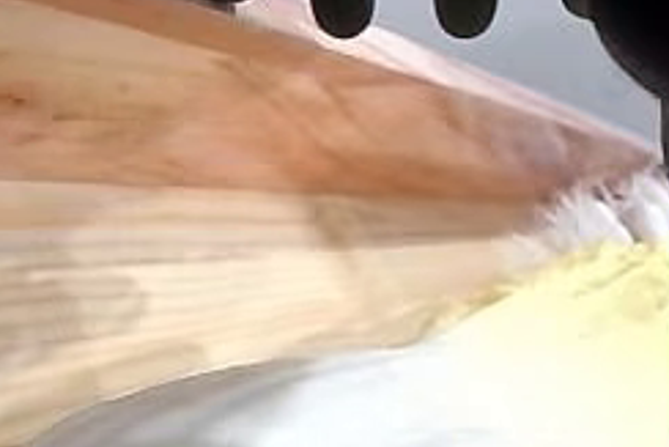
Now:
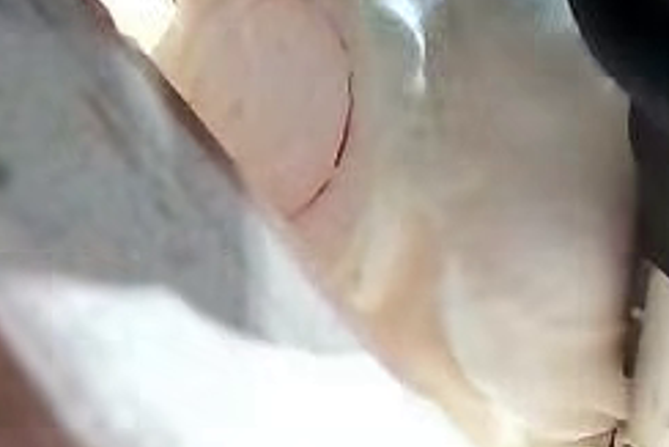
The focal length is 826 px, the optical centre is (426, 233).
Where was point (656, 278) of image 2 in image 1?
on the gripper
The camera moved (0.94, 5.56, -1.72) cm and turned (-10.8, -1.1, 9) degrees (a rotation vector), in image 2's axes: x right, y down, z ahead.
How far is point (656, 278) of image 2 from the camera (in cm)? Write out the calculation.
Same point in image 1: it moves with the camera, so can't triangulate
Estimated depth ≈ 7.0 cm
